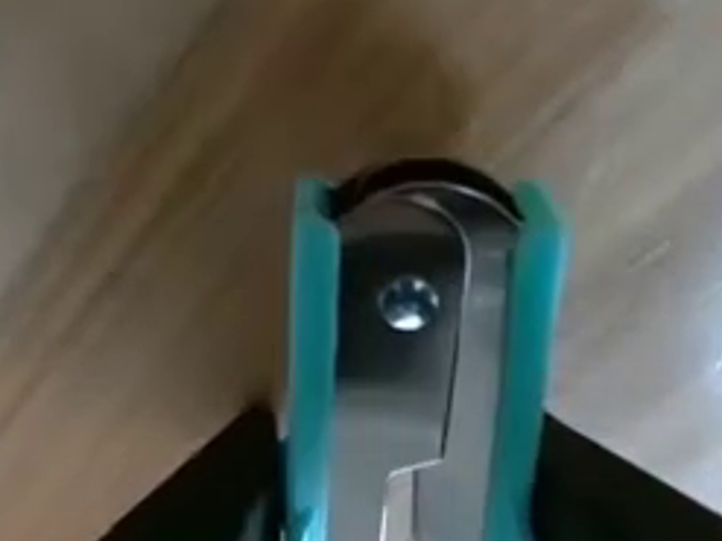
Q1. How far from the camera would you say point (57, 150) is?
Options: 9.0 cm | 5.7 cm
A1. 9.0 cm

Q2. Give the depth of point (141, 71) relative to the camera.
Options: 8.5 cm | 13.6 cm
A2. 8.5 cm

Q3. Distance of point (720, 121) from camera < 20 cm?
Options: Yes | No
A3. Yes

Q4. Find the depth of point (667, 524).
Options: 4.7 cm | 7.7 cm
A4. 7.7 cm

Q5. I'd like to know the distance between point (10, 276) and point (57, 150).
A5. 1.7 cm

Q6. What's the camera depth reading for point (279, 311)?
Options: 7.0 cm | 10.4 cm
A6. 10.4 cm

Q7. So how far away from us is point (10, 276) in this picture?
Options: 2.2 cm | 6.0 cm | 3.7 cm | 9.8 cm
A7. 9.8 cm

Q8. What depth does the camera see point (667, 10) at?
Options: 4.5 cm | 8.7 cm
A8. 8.7 cm

